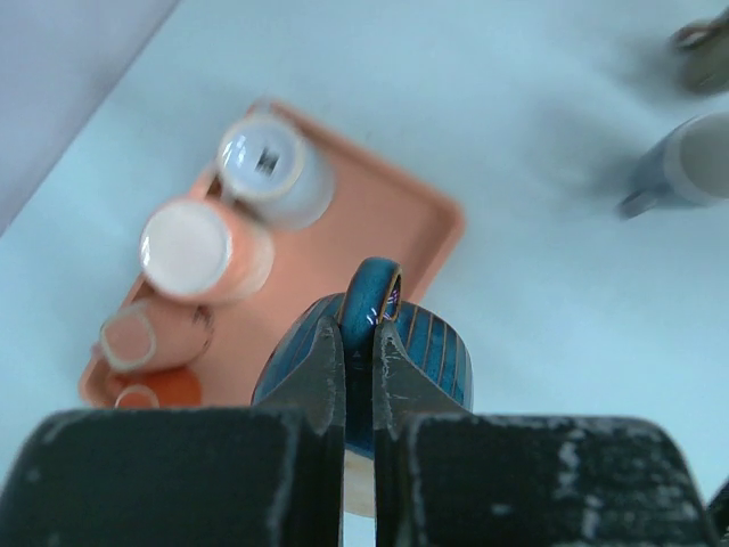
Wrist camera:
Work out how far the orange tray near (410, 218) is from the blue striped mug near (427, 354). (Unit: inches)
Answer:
11
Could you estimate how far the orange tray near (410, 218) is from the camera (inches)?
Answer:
16
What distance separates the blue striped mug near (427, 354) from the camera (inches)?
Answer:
6
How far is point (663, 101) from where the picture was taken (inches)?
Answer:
16
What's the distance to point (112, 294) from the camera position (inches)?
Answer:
18
